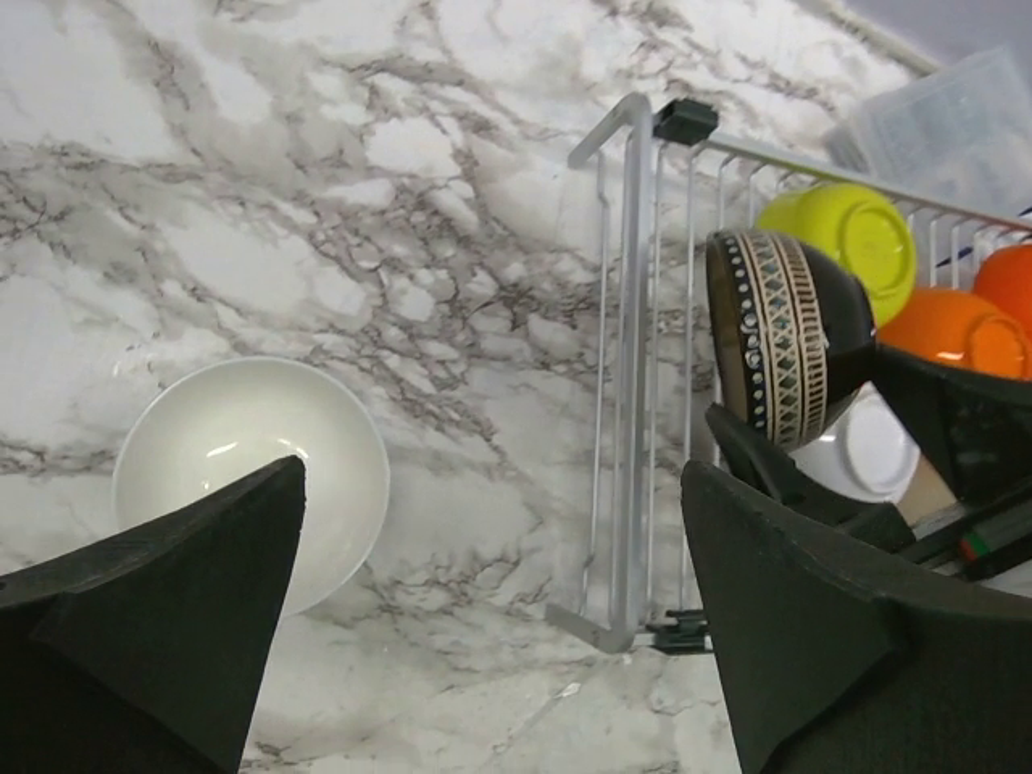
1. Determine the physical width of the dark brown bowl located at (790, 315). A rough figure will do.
roughly 67mm
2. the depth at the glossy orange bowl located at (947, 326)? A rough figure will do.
About 407mm from the camera.
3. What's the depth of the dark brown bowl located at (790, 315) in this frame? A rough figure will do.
About 251mm from the camera.
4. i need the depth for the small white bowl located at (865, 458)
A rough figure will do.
I'd estimate 362mm.
